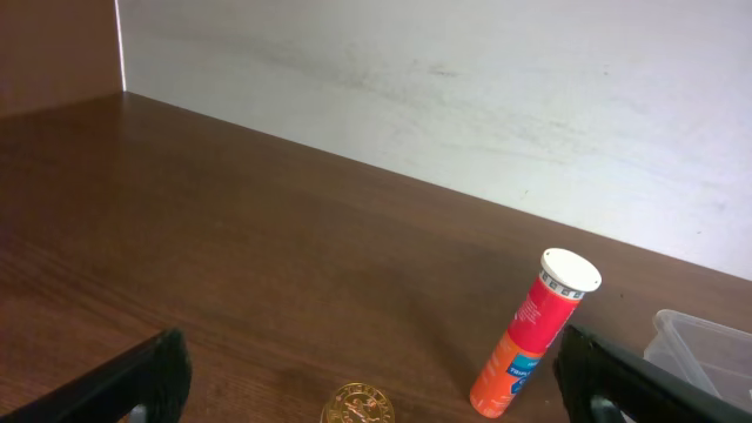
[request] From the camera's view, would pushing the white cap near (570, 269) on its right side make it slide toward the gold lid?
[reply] yes
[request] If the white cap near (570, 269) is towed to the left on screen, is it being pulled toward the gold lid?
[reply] yes
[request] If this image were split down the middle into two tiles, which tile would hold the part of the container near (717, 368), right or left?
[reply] right
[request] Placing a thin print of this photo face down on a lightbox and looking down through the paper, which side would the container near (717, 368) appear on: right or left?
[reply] left
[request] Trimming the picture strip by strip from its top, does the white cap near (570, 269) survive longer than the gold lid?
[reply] no
